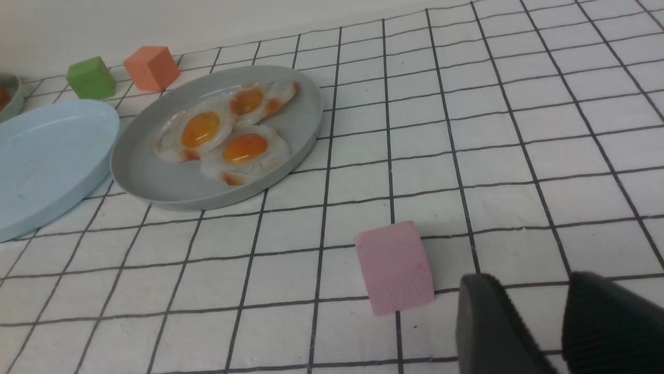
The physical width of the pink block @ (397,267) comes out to 0.036 m.
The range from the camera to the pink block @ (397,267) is 0.247 m.
